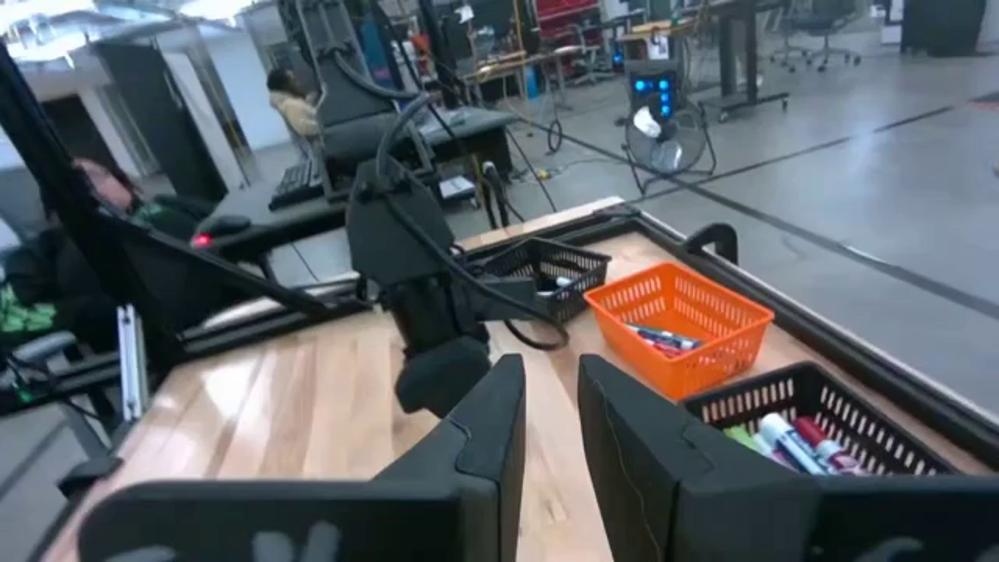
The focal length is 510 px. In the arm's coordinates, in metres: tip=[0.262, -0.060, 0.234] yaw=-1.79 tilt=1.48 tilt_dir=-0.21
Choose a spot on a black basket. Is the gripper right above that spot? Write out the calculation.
Black basket: at (796, 391)
Going straight down, the gripper lands: below the image
Offset right in the image ≈ 0.181 m
Offset up in the image ≈ 0.216 m
Image right, in the arm's axes = (cos(yaw), sin(yaw)) = (cos(-1.79), sin(-1.79)) = (-0.217, -0.976)
Image up, in the arm's axes = (-sin(yaw), cos(yaw)) = (0.976, -0.217)
Move = offset right × image right + offset up × image up = 0.181 × (-0.217, -0.976) + 0.216 × (0.976, -0.217) = (0.172, -0.224) m
Goal = tip + move = (0.262, -0.060) + (0.172, -0.224) = (0.434, -0.284) m
Distance to move = √(0.172² + (-0.224)²) = 0.282 m
Lined up (within 0.02 m)? 0.282 ≥ 0.02, so no
